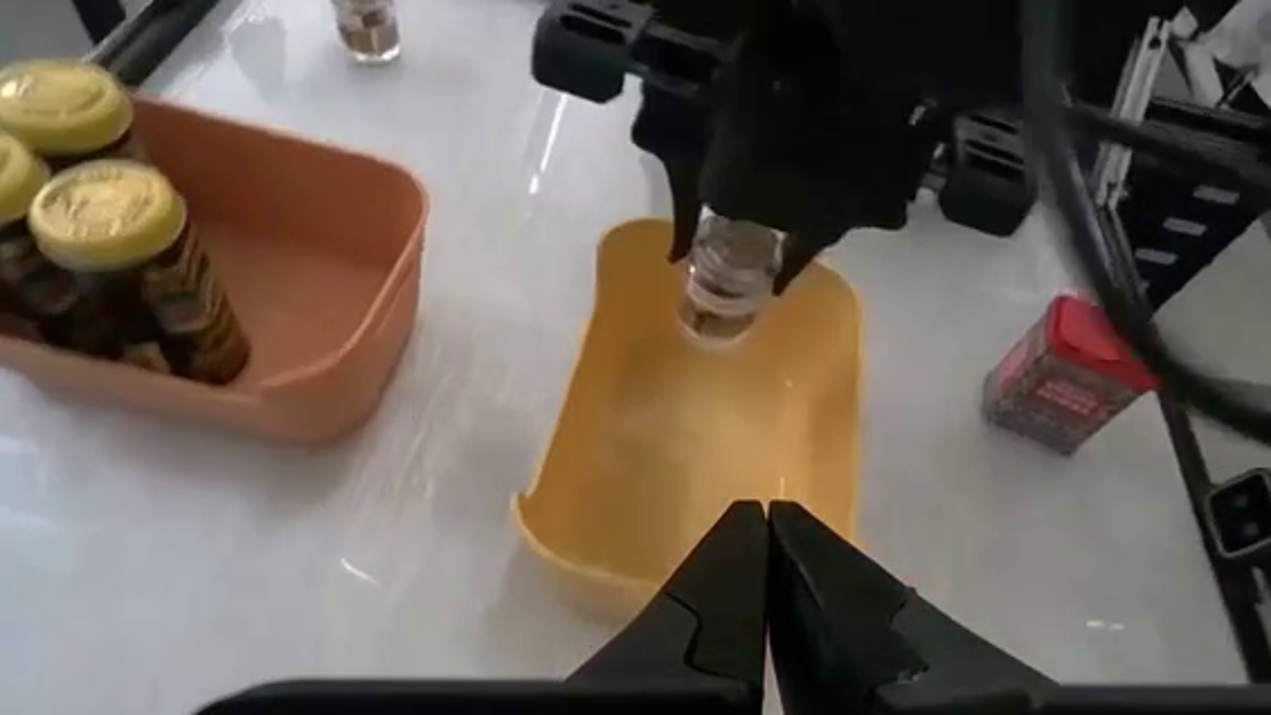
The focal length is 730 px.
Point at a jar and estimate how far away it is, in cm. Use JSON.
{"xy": [111, 225], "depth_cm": 28.2}
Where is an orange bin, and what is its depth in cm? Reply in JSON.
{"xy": [307, 212], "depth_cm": 40.3}
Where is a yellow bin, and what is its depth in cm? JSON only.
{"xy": [696, 428], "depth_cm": 41.8}
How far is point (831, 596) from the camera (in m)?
0.074
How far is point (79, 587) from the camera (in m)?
0.312
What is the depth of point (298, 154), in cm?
37.6
